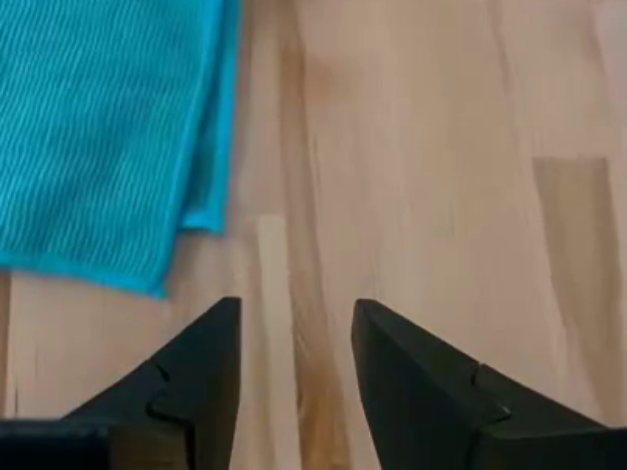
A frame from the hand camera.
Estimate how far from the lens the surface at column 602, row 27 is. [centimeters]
18.9

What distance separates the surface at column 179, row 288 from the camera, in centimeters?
14.1

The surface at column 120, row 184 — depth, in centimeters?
14.5

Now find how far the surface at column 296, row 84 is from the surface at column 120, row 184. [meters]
0.063

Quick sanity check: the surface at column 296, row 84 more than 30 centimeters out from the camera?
no

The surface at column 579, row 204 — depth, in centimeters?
17.3

